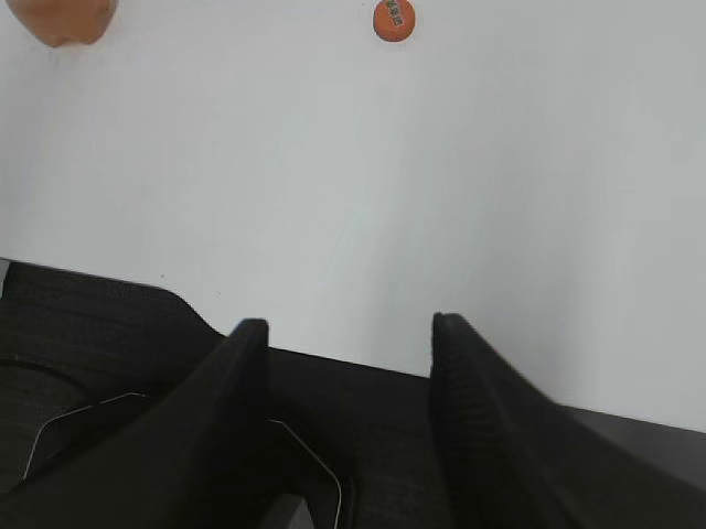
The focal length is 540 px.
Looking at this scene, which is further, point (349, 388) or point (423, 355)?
point (349, 388)

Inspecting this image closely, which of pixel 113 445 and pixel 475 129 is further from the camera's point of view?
pixel 475 129

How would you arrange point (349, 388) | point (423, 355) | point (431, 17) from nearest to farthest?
point (423, 355)
point (431, 17)
point (349, 388)

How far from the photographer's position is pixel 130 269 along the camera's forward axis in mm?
366

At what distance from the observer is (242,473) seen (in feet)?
0.319

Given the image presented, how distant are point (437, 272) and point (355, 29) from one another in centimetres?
18.8

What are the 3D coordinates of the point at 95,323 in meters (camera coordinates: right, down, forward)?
(-0.488, 0.142, 1.019)

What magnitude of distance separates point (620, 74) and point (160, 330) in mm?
885

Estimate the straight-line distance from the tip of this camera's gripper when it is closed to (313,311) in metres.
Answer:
0.231

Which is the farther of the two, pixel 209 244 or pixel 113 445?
pixel 209 244

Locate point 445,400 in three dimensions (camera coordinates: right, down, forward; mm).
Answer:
(17, 30, 106)

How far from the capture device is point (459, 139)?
1.217 ft

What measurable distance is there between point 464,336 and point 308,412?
945mm

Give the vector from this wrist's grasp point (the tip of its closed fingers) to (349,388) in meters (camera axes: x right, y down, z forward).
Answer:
(-0.013, 0.237, 0.884)

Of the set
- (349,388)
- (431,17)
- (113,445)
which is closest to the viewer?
(113,445)

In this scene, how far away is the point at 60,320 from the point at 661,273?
1016 millimetres

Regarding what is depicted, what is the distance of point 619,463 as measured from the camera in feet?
0.224

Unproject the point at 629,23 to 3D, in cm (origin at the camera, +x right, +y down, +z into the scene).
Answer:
(19.1, -15.7, 38.2)

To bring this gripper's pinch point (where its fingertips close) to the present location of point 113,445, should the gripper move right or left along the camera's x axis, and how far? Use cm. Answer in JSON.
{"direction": "left", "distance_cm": 3.1}

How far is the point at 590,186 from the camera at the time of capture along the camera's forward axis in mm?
357

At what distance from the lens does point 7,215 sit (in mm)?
379

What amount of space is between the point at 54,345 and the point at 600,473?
44.39 inches

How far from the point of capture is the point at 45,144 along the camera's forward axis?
0.390 m

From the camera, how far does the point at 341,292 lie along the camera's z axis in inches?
13.85

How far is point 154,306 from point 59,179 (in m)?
0.682

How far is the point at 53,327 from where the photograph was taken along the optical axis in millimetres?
1019

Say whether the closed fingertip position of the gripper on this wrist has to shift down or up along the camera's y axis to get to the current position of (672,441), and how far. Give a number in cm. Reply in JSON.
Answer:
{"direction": "down", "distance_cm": 9.2}
